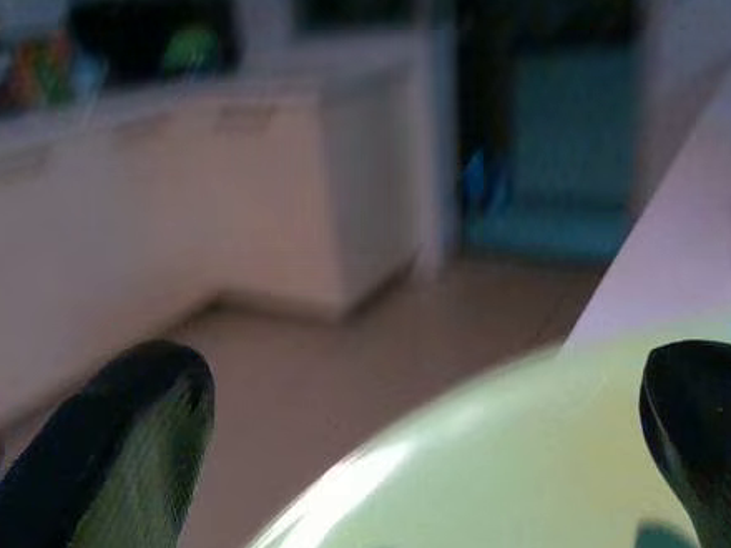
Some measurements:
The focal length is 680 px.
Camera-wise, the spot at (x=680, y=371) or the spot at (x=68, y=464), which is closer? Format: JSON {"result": "spot at (x=68, y=464)"}
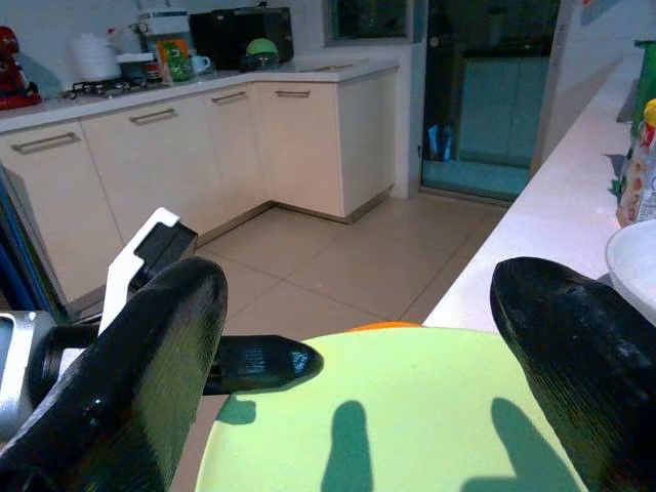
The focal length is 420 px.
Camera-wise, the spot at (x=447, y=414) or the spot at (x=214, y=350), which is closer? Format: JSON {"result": "spot at (x=214, y=350)"}
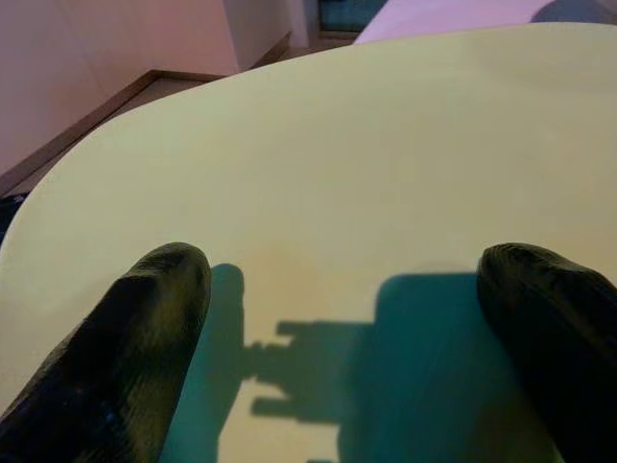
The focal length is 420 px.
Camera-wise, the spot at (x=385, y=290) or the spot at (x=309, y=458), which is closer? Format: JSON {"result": "spot at (x=309, y=458)"}
